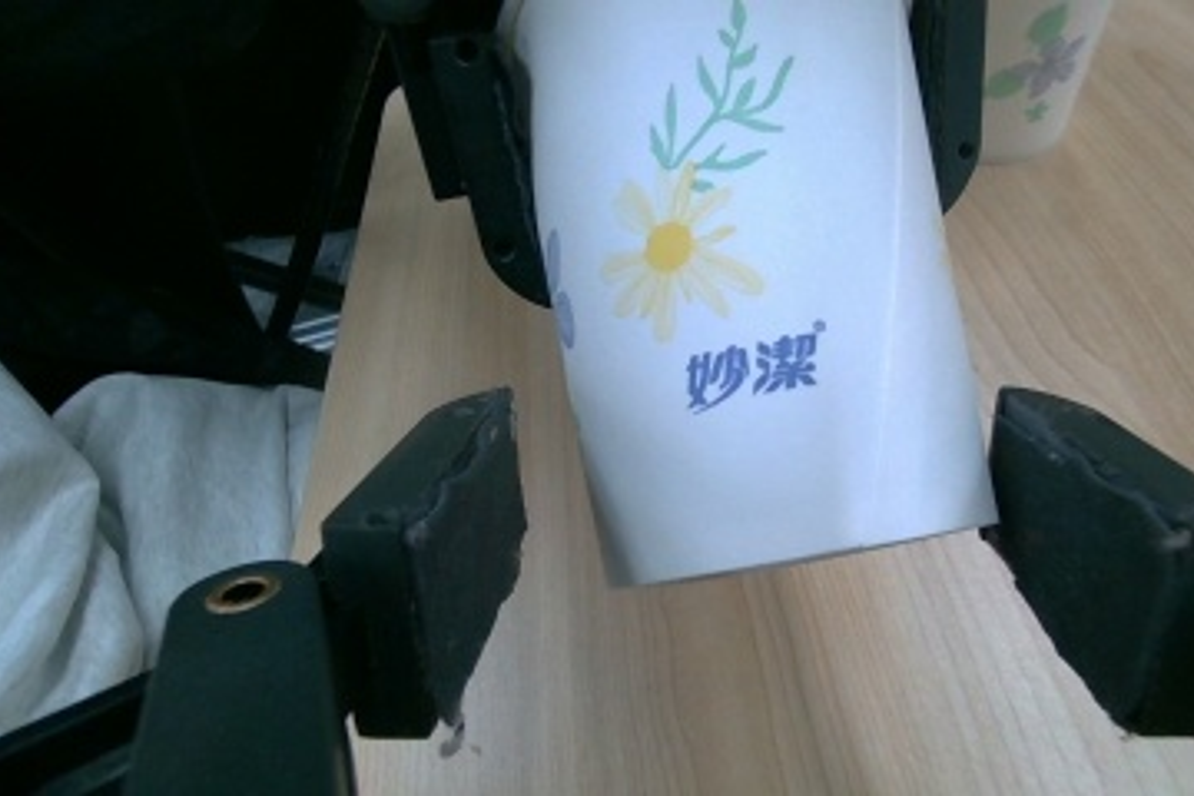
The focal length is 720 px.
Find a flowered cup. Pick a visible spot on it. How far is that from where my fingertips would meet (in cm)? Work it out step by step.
Where the fingertips would meet: at (751, 452), depth ≈ 11.2 cm
Flowered cup: at (757, 313), depth ≈ 8.5 cm
Ahead = object depth − fingertip depth = 8.5 − 11.2 = -2.7 cm
Right of the fingertips ≈ -0.1 cm
Down from the fingertips ≈ -1.8 cm
Straight-line distance = √(ahead² + right² + down²) = √((-2.7)² + (-0.1)² + (-1.8)²) = 3.2 cm
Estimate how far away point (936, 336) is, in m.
0.090
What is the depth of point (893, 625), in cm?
17.7
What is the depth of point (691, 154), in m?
0.086
